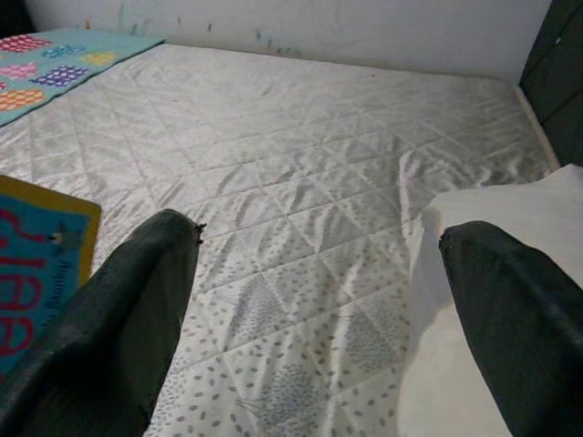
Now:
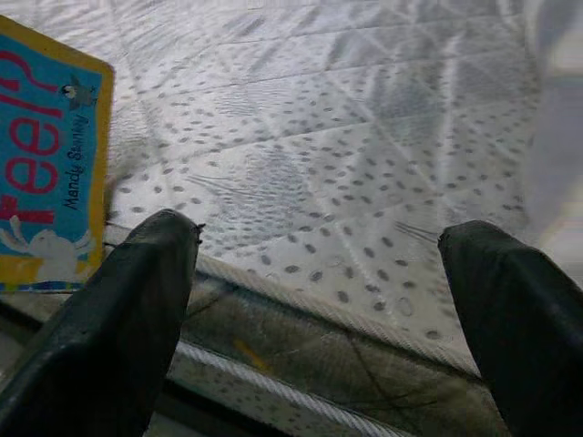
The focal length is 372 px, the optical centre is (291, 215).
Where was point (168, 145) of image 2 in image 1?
out of view
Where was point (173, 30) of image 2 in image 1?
hidden
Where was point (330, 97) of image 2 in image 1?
[220, 402]
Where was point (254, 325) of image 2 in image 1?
out of view
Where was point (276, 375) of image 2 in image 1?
out of view
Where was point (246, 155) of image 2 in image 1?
out of view
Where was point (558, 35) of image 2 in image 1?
[411, 349]
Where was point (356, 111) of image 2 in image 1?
[242, 422]
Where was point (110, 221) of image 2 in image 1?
out of view
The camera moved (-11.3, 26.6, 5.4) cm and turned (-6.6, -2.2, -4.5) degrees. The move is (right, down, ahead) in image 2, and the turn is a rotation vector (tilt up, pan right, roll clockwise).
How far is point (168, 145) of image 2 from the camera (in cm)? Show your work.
Same point in image 1: out of view, so can't triangulate
Estimated depth ≈ 30.6 cm
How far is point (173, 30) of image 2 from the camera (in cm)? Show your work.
Same point in image 1: hidden, so can't triangulate
Estimated depth ≈ 46.7 cm
